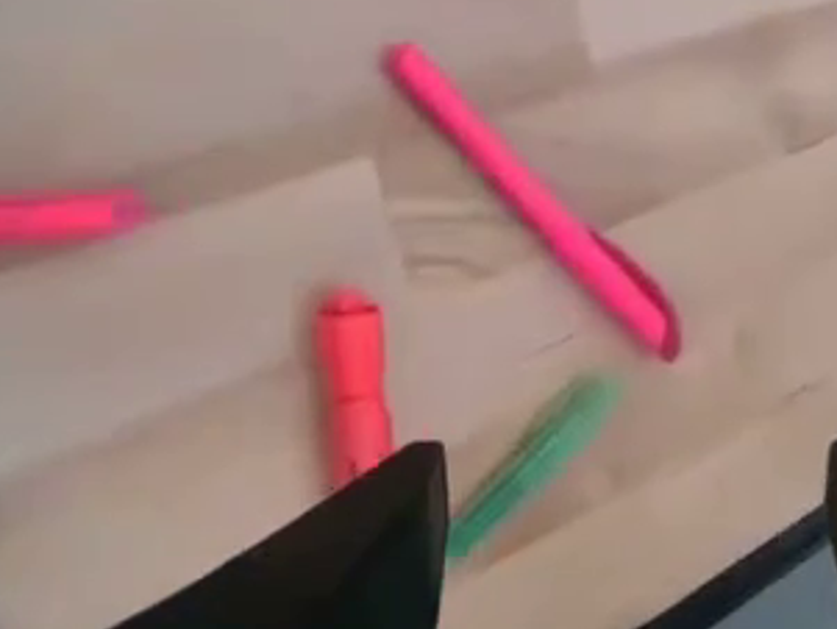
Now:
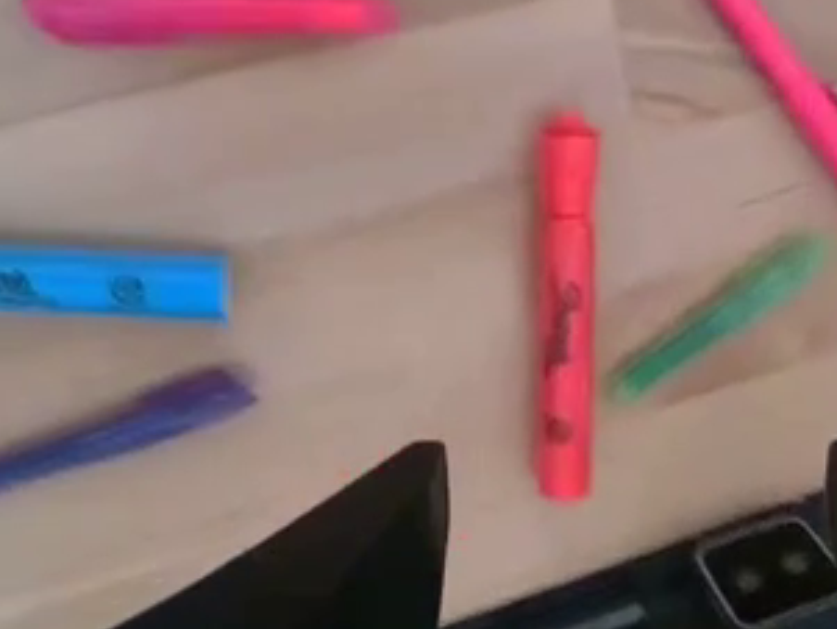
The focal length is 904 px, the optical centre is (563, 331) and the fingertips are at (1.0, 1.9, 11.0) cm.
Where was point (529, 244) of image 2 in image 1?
[318, 431]
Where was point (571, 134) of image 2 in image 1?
[351, 314]
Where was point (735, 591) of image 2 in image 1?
out of view
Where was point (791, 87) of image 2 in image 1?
[560, 238]
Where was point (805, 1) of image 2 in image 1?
[560, 155]
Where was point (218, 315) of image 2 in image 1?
out of view
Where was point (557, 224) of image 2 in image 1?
[346, 407]
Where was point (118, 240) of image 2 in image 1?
out of view
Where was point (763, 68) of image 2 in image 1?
[531, 222]
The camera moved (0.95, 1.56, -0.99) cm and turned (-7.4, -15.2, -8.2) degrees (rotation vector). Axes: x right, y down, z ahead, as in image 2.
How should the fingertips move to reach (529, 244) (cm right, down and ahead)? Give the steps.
In image 1: (318, 431)
Lens distortion: small
Corrected for the turn = (318, 431) rotated by (7.4, 15.2, 8.2) degrees = (561, 294)
Parallax in y = 294 - 244 = 50 px
Pixels from centre = 294 - 331 = -37 px
Depth = (focal length * move down - pixels from centre * move ahead) / parallax = (904 * 1.56 - (-37) * (-0.99)) / 50 = (1410.24 - 36.63) / 50 = 1373.61 / 50 = 27.5 cm
Right of the camera = (x - centre x) * depth / focal length = (529 - 563) * 27.5 / 904 = -1.0 cm
Down from the camera = (y - centre y) * depth / focal length = (244 - 331) * 27.5 / 904 = -2.6 cm
From the fingertips = (right, down, depth) - fingertips = (-1.0, -2.6, 27.5) - (1.0, 1.9, 11.0) = (-2.0, -4.5, 16.5) cm
Between the fingers? no
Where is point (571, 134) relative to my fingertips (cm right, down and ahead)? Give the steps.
In image 1: (351, 314)
Lens distortion: small
Corrected for the turn = (351, 314) rotated by (7.4, 15.2, 8.2) degrees = (606, 185)
Parallax in y = 185 - 134 = 51 px
Pixels from centre = 185 - 331 = -146 px
Depth = (focal length * move down - pixels from centre * move ahead) / parallax = (904 * 1.56 - (-146) * (-0.99)) / 51 = (1410.24 - 144.54) / 51 = 1265.7 / 51 = 24.8 cm
Right of the camera = (x - centre x) * depth / focal length = (571 - 563) * 24.8 / 904 = 0.2 cm
Down from the camera = (y - centre y) * depth / focal length = (134 - 331) * 24.8 / 904 = -5.4 cm
From the fingertips = (right, down, depth) - fingertips = (0.2, -5.4, 24.8) - (1.0, 1.9, 11.0) = (-0.8, -7.3, 13.8) cm
Between the fingers? no
